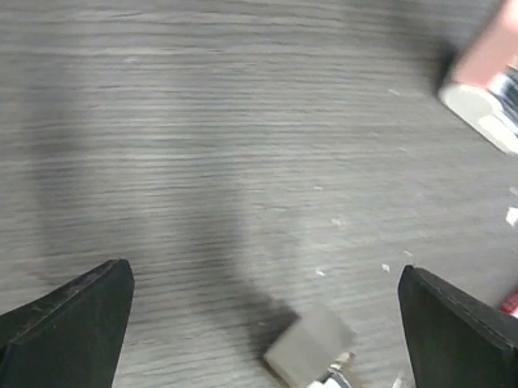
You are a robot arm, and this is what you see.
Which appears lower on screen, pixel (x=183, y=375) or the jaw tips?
Pixel (x=183, y=375).
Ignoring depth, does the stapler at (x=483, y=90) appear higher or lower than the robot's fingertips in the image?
Higher.
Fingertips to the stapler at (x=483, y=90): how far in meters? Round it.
About 0.13 m.
